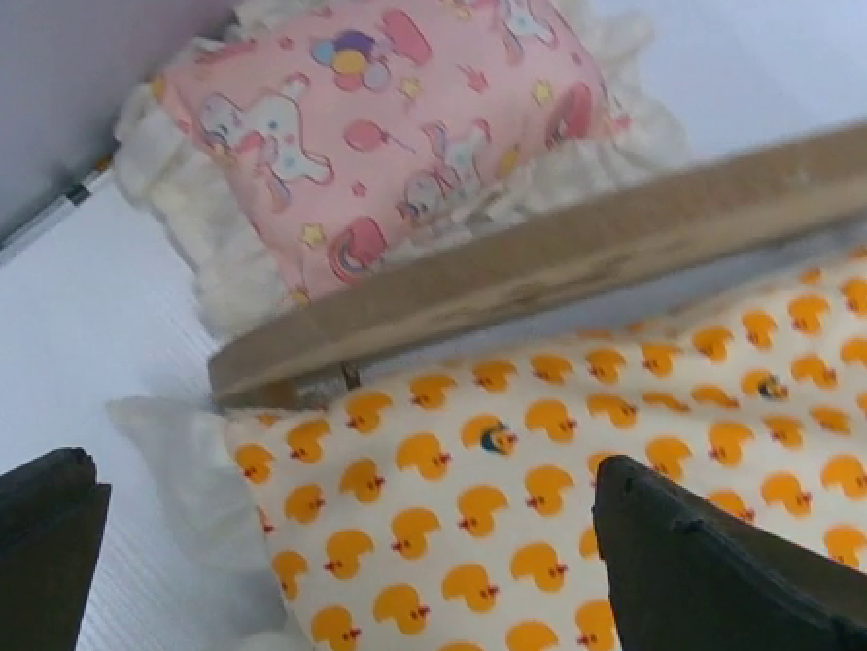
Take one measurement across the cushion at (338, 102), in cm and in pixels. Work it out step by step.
Real span ~ 25.4 cm
Edges: (121, 185), (588, 9)
Span in the image = sqrt((588 - 121)**2 + (185 - 9)**2) = 499 px
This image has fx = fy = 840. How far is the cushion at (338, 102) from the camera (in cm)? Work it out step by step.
Depth = focal length * real span / span in the image = 840 * 25.4 / 499 = 42.8 cm
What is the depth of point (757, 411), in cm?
29.4
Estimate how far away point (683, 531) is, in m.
0.106
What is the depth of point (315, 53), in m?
0.385
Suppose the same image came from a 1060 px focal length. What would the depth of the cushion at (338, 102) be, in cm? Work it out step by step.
Depth = focal length * real span / span in the image = 1060 * 25.4 / 499 = 54.0 cm
